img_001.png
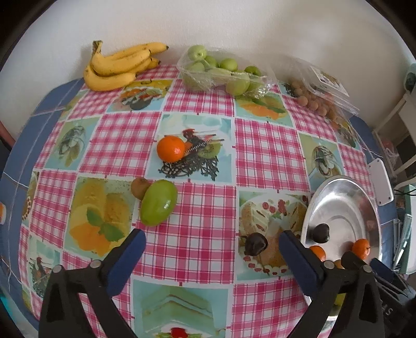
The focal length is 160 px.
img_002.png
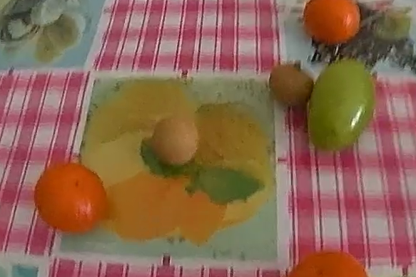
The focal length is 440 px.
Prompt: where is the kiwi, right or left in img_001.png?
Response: Left

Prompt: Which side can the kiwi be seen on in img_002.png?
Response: Right

